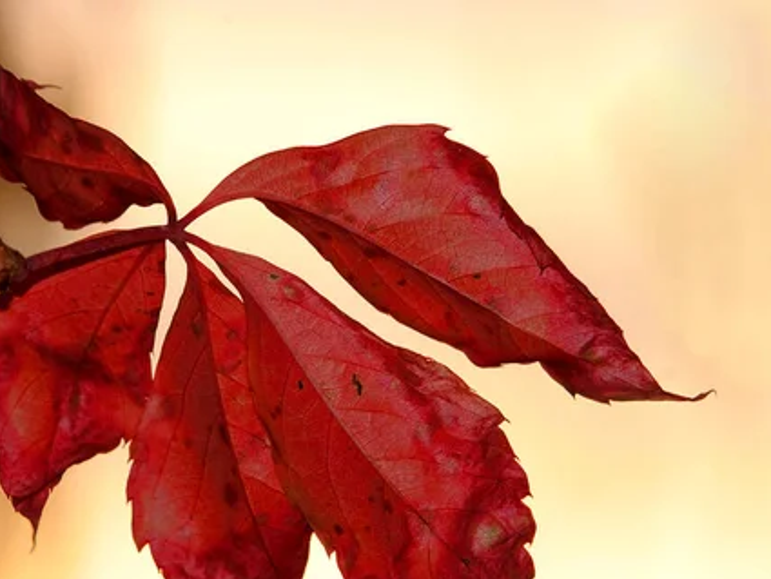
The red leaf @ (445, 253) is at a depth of 29 centimetres.
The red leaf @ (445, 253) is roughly 3 centimetres across.
